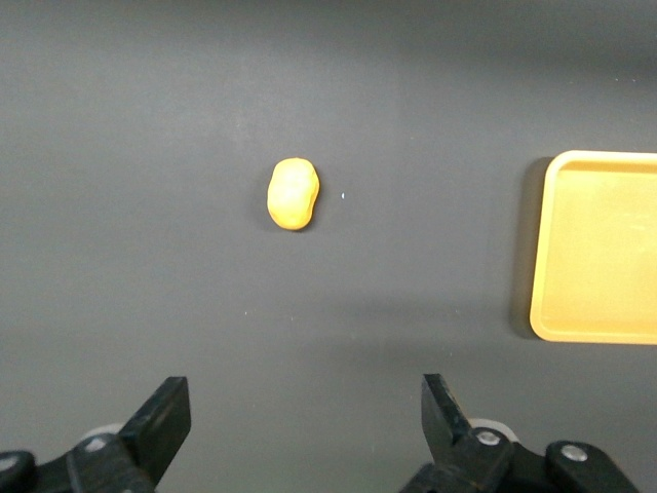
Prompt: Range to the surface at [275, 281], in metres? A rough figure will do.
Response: 0.57 m

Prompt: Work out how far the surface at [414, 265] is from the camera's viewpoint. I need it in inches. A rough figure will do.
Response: 23 in

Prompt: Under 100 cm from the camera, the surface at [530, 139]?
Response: yes

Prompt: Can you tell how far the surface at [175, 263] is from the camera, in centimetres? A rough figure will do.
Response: 57 cm

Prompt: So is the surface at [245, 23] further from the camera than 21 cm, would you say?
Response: yes

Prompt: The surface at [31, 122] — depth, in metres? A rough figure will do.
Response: 0.54 m

